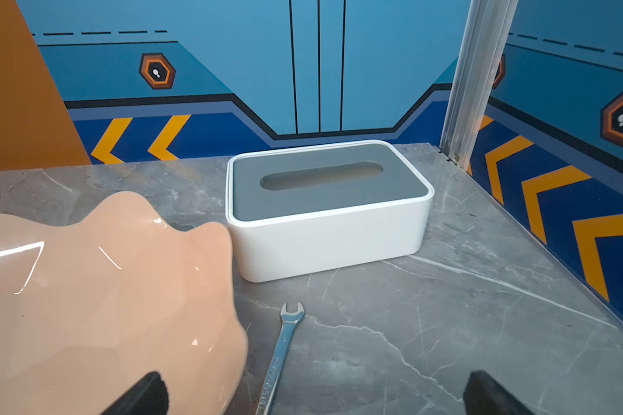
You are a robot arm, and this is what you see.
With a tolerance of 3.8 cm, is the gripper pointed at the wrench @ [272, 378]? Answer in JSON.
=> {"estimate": false}
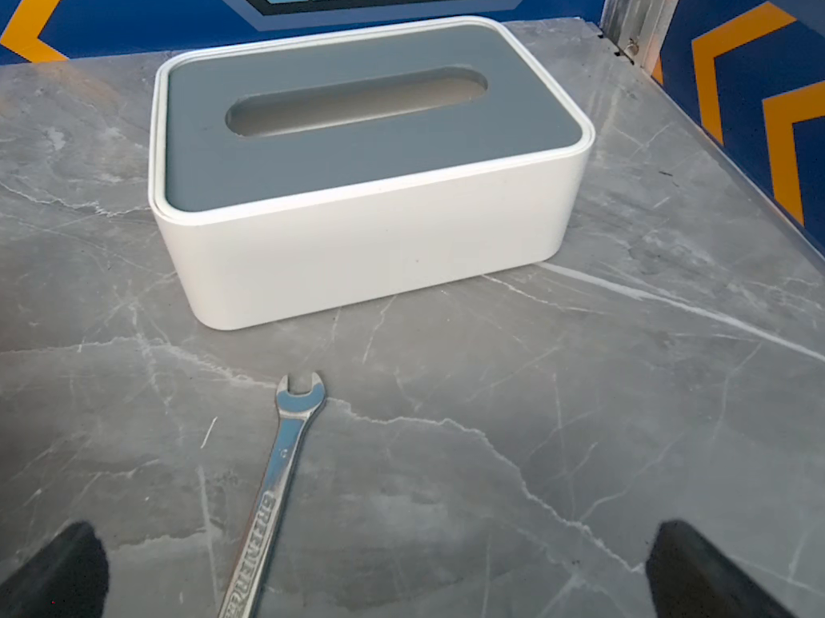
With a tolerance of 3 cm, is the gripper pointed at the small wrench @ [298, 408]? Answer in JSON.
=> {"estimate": false}
